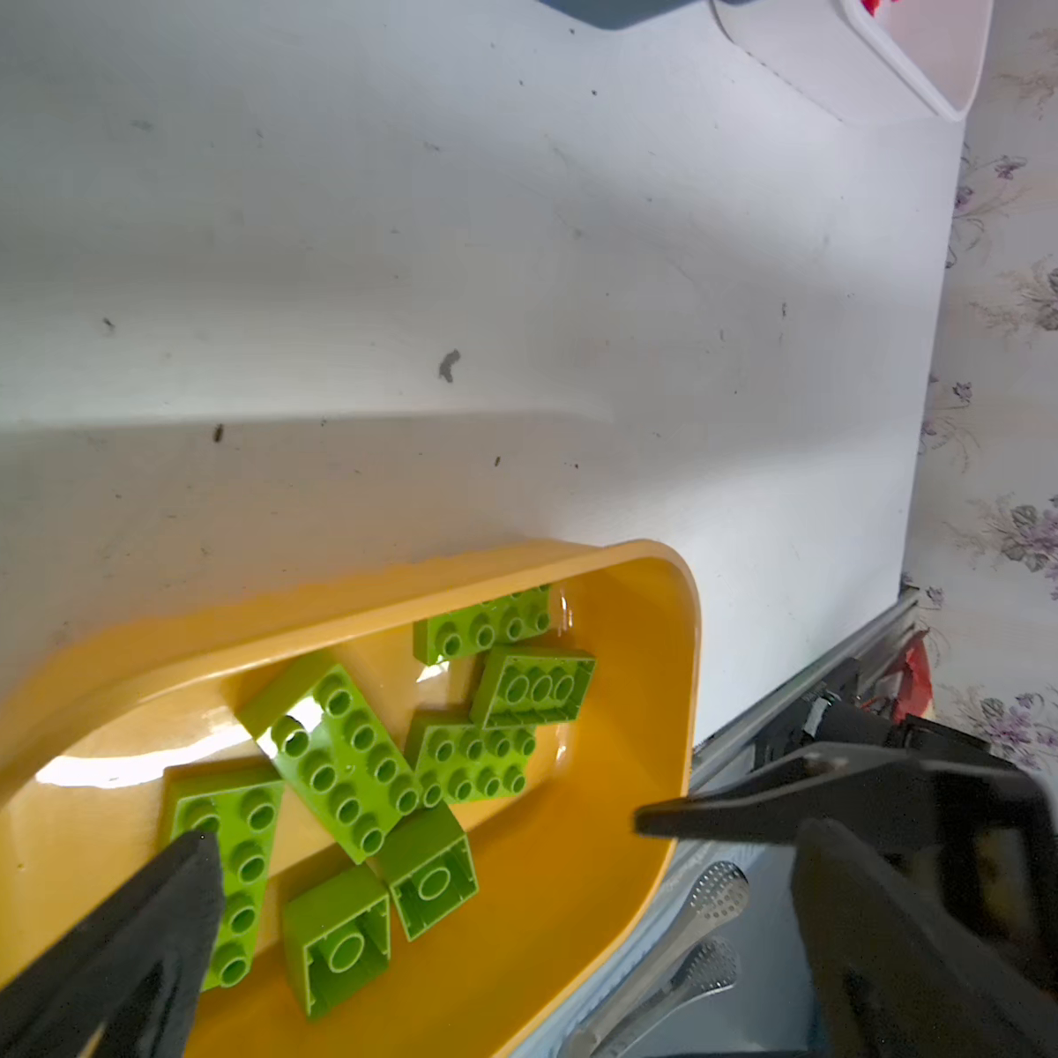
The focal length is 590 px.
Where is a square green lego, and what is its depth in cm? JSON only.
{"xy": [339, 916], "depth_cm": 20.5}
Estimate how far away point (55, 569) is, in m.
0.152
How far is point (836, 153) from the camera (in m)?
0.400
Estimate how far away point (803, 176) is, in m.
0.375
